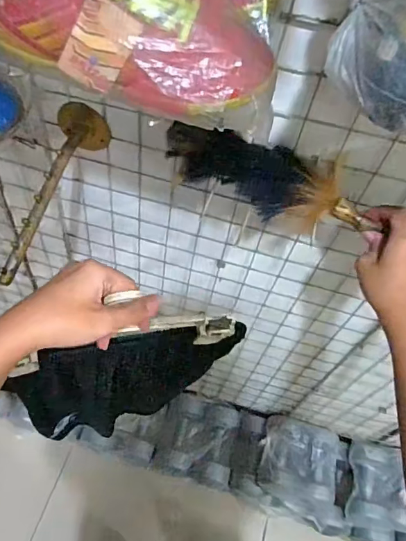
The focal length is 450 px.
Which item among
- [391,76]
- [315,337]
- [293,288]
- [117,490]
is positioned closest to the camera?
[391,76]

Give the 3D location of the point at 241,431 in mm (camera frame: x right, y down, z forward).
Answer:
(100, 464, 1273)

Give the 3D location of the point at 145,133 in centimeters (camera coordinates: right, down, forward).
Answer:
(-8.2, -18.3, 59.9)

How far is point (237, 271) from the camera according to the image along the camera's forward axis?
0.800 m

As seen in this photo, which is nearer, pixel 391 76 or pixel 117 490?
pixel 391 76

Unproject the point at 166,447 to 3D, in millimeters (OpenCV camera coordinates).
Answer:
(-114, 507, 1256)

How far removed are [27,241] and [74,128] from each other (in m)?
0.179

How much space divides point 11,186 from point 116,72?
1.722 ft

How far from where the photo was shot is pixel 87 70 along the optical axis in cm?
32.1

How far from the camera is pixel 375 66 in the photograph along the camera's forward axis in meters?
0.290

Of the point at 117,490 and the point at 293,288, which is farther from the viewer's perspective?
the point at 117,490

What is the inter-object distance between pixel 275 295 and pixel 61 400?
43.2 centimetres

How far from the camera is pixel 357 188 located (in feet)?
1.896

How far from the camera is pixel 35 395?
749mm

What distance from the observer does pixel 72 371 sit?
783mm

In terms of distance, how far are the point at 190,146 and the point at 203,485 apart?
3.405ft

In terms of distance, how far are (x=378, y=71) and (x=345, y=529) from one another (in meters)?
1.219

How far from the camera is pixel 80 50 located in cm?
31.2

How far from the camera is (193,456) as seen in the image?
1256mm

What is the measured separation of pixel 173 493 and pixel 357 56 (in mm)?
1221

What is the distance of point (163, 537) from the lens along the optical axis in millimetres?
1210

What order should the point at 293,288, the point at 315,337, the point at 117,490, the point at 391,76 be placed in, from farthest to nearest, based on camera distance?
the point at 117,490 > the point at 315,337 > the point at 293,288 > the point at 391,76
